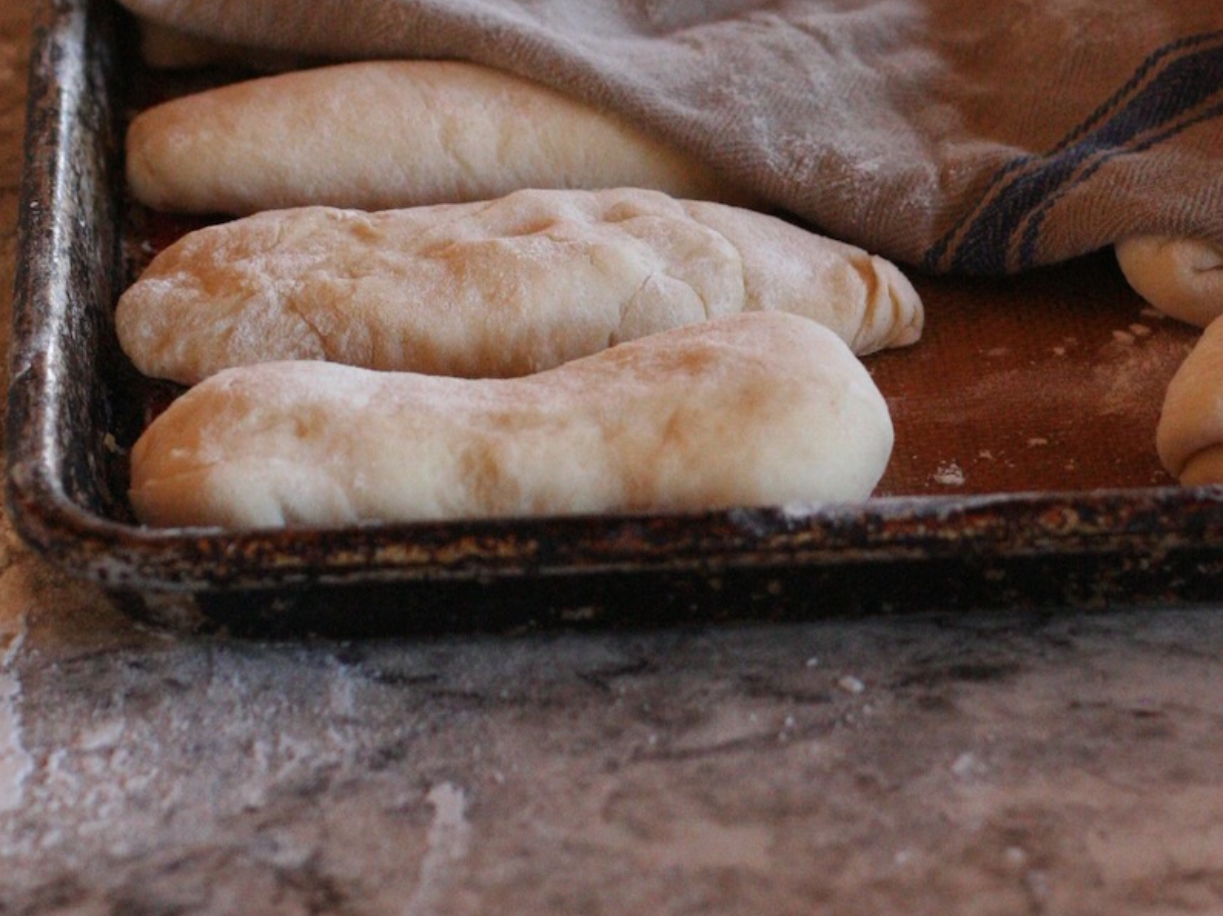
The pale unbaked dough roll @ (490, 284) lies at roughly 87 cm from the camera.
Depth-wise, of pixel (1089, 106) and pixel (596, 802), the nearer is pixel (596, 802).
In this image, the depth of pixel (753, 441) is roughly 81 cm.
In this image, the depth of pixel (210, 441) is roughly 82 cm.
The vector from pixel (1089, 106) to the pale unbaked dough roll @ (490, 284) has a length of 15 cm.
